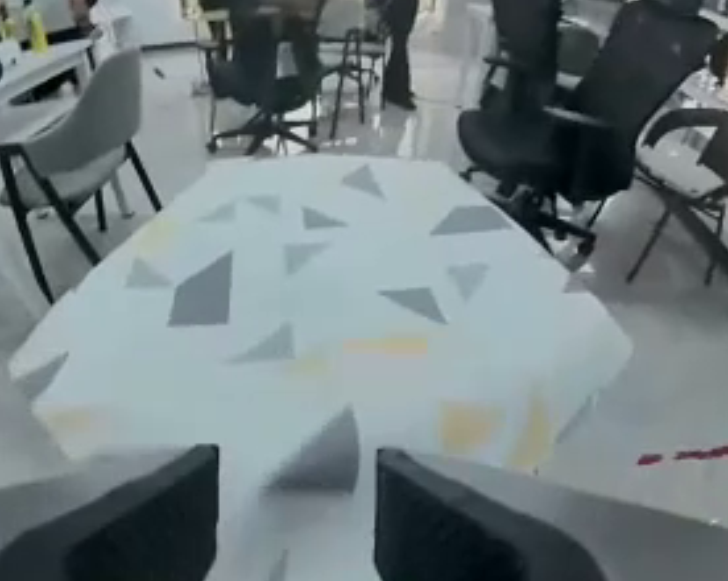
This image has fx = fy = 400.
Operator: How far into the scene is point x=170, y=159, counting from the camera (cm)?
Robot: 196 centimeters
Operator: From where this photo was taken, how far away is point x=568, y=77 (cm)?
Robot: 192 centimeters
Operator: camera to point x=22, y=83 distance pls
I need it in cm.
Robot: 81 centimeters
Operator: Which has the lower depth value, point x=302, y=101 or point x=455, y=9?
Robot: Point x=302, y=101
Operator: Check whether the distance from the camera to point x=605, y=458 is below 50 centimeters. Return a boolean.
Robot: False
